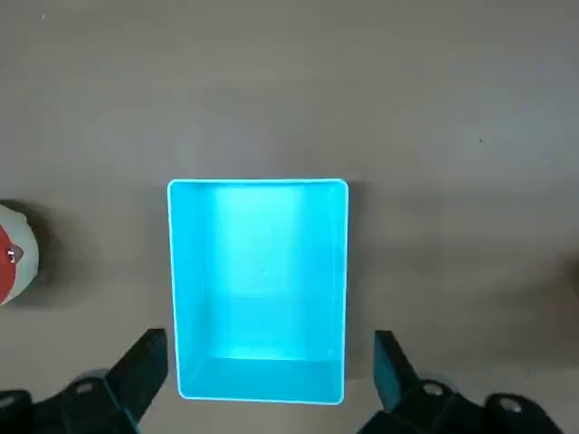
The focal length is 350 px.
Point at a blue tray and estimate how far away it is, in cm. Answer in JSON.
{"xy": [260, 244], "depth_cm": 57.8}
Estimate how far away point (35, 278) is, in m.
0.613
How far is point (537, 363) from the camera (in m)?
0.575
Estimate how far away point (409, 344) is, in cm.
58.5
